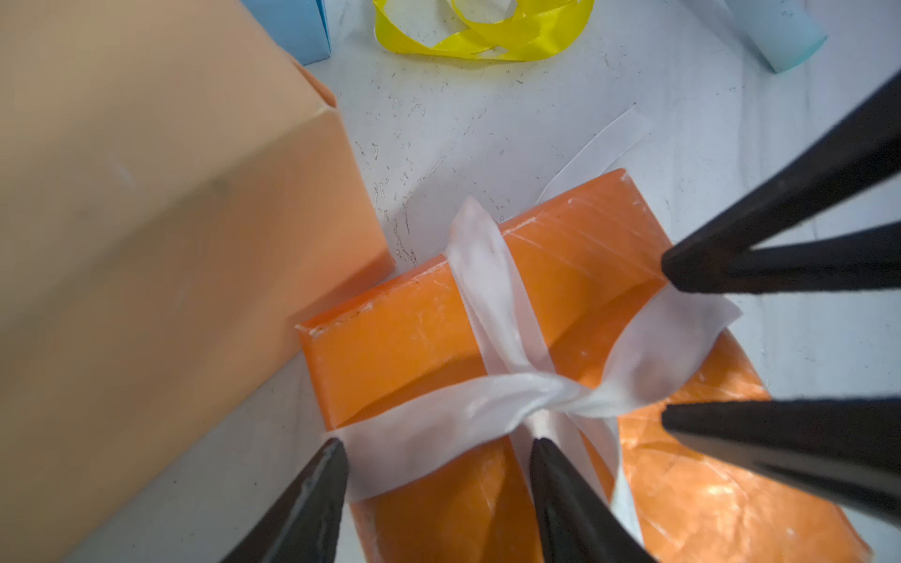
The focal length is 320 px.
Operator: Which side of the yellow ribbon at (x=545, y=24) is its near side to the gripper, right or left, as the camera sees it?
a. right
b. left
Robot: b. left
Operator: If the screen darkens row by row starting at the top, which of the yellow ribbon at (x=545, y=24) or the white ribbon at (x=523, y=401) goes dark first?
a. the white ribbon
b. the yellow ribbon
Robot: b. the yellow ribbon
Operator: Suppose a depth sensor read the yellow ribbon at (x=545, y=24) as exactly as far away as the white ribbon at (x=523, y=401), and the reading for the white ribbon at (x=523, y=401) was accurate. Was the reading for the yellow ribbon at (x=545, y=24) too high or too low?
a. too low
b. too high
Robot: a. too low
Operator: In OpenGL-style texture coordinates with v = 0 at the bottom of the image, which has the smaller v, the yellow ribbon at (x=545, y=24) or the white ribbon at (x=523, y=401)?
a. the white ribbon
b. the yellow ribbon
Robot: a. the white ribbon
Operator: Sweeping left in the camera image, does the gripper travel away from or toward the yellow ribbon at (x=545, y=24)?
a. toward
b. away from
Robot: b. away from
